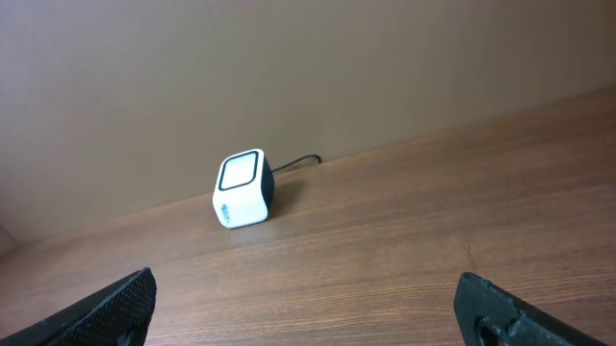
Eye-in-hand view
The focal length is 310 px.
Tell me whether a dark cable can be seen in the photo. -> Yes, a short dark cable is visible.
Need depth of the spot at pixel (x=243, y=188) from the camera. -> 50.7cm
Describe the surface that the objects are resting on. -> A brown wood-grain tabletop
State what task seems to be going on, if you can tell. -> The gripper may be approaching a small white device with a dark top, but no clear task is visible yet.
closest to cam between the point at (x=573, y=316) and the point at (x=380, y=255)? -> the point at (x=573, y=316)
